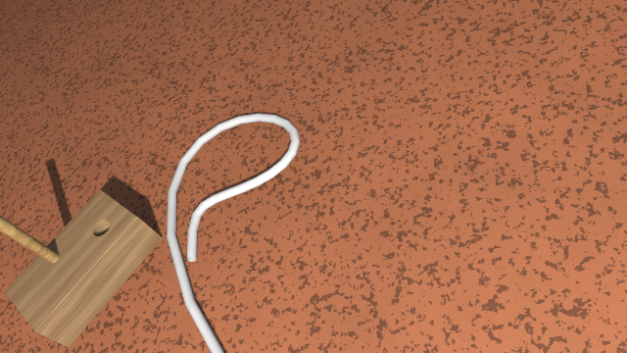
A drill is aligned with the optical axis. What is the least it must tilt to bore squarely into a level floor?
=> 42 deg.
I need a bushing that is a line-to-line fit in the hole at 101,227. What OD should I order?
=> 0.5 inches.
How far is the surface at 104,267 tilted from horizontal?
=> 90 deg.
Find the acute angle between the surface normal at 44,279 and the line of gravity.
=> 0 deg.
